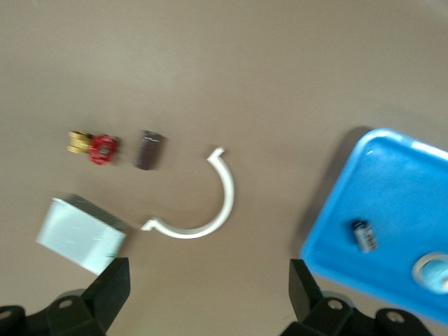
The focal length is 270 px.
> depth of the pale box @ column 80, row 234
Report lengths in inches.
18.5 in.
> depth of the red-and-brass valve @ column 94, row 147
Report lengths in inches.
16.8 in.
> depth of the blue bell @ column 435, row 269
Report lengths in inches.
17.9 in.
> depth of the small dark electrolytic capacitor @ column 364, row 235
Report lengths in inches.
17.7 in.
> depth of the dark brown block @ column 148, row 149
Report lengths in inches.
17.4 in.
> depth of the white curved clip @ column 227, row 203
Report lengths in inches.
17.8 in.
